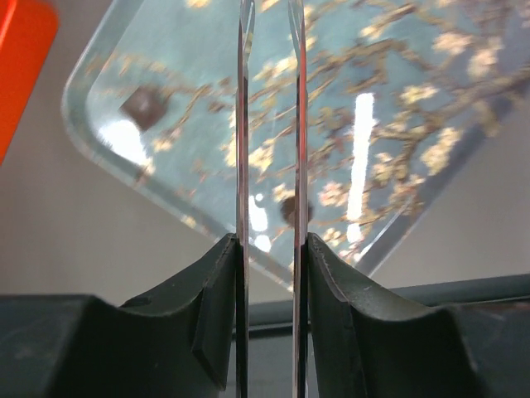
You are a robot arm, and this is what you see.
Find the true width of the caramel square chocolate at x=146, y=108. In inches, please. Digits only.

1.1

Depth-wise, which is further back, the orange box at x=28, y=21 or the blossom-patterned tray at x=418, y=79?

blossom-patterned tray

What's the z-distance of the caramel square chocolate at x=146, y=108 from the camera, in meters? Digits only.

0.270

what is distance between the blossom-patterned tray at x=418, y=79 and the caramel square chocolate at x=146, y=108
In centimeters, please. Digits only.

23.2

